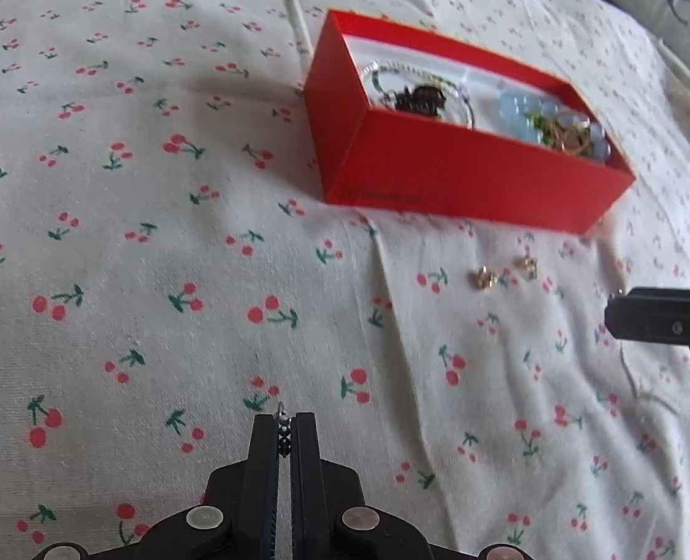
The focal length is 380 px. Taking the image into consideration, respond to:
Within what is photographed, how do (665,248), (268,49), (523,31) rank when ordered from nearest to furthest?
1. (268,49)
2. (665,248)
3. (523,31)

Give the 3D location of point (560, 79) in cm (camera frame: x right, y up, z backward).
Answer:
(15.2, 13.8, -26.8)

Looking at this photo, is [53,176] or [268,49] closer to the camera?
[53,176]

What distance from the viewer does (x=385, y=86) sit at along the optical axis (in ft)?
0.72

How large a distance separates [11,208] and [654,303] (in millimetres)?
270

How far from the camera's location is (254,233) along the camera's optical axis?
18.0 cm

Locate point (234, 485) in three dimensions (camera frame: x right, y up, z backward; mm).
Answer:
(-23, -44, -88)

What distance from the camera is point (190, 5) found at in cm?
25.9

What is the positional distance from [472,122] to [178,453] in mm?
210

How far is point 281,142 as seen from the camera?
21.8cm

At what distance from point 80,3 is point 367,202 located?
24.7 centimetres

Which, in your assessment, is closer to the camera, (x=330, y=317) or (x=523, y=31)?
(x=330, y=317)

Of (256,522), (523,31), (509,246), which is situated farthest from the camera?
(523,31)

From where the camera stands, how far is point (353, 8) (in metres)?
0.31

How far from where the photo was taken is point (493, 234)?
23.5 centimetres

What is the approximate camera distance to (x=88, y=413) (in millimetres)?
127

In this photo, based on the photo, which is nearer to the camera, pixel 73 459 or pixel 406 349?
pixel 73 459

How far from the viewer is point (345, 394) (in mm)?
162

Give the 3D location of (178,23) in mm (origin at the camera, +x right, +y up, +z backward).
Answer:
(-102, 168, -247)

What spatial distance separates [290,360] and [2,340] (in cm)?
10.6

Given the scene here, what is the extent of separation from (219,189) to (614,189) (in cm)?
22.0

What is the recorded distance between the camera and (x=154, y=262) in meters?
0.16

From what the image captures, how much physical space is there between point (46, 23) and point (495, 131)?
0.951 ft
